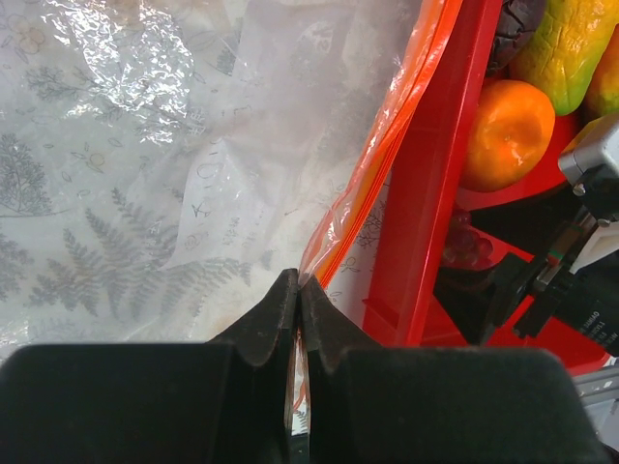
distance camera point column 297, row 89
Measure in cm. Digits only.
25.3

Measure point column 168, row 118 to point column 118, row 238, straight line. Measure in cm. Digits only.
8.1

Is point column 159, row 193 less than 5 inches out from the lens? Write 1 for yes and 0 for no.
0

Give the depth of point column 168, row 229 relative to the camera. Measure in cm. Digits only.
24.8

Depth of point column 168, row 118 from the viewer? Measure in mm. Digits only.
227

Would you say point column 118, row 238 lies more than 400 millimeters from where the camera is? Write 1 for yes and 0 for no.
0

